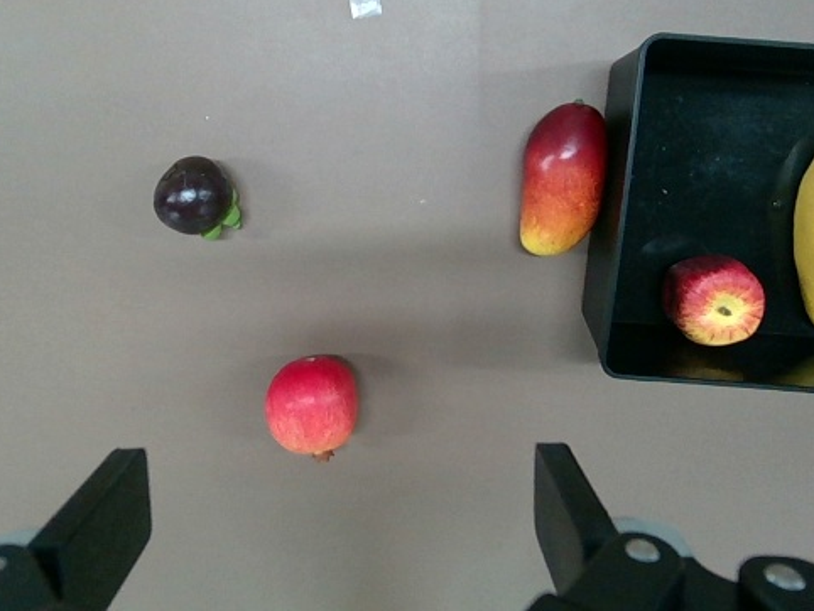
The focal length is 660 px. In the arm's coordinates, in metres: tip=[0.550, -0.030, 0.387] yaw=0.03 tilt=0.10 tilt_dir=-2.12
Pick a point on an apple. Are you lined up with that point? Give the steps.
Apple: pixel (713, 297)
Going straight down, the gripper lands at: (400, 206)
Gap right in the picture ≈ 0.237 m
Gap up in the picture ≈ -0.064 m
Picture right, in the arm's axes = (cos(yaw), sin(yaw)) = (cos(0.03), sin(0.03)) = (1.000, 0.030)
Picture up, in the arm's axes = (-sin(yaw), cos(yaw)) = (-0.030, 1.000)
Move = gap right · picture right + gap up · picture up = 0.237 · (1.000, 0.030) + (-0.064) · (-0.030, 1.000) = (0.239, -0.057) m
Target = tip + move = (0.550, -0.030) + (0.239, -0.057) = (0.789, -0.087) m
Distance to move = √(0.239² + (-0.057)²) = 0.246 m
Lined up (within 0.02 m)? 0.246 ≥ 0.02, so no
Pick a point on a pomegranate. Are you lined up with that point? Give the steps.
Pomegranate: pixel (311, 400)
Going straight down, the gripper lands at: (400, 206)
Gap right in the picture ≈ -0.071 m
Gap up in the picture ≈ -0.146 m
Picture right, in the arm's axes = (cos(yaw), sin(yaw)) = (cos(0.03), sin(0.03)) = (1.000, 0.030)
Picture up, in the arm's axes = (-sin(yaw), cos(yaw)) = (-0.030, 1.000)
Move = gap right · picture right + gap up · picture up = -0.071 · (1.000, 0.030) + (-0.146) · (-0.030, 1.000) = (-0.067, -0.148) m
Target = tip + move = (0.550, -0.030) + (-0.067, -0.148) = (0.483, -0.178) m
Distance to move = √((-0.067)² + (-0.148)²) = 0.162 m
Lined up (within 0.02 m)? 0.162 ≥ 0.02, so no
